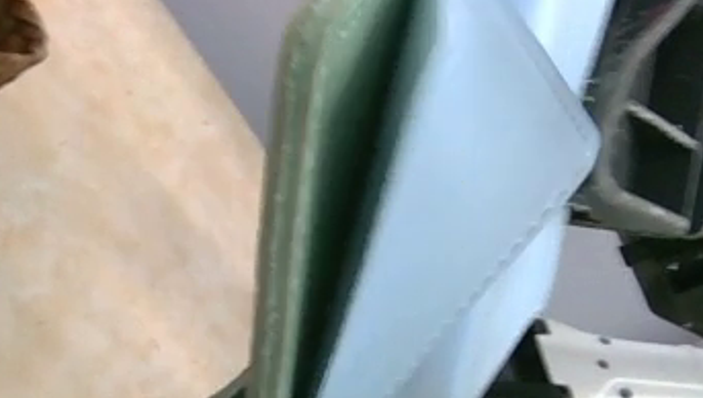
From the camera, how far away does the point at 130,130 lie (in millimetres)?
534

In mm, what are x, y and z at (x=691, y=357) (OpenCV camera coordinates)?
(193, 91, 507)

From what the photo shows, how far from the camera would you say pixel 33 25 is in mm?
342

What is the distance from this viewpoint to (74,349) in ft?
1.28

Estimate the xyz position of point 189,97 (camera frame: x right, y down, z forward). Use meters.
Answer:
(-0.114, -0.070, 0.628)

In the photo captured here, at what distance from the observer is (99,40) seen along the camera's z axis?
0.55 meters

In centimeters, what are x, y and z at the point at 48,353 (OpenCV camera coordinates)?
(-13.3, 6.7, 37.5)

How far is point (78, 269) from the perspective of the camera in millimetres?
425

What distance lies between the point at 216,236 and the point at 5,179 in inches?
7.07

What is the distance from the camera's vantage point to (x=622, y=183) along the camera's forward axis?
0.761 feet

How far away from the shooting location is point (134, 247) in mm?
476

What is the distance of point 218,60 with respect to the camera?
744 millimetres

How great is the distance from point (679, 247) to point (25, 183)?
0.29 metres

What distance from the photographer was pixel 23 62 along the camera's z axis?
1.060 ft

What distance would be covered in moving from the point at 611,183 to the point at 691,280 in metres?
0.17

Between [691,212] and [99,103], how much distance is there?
0.36m
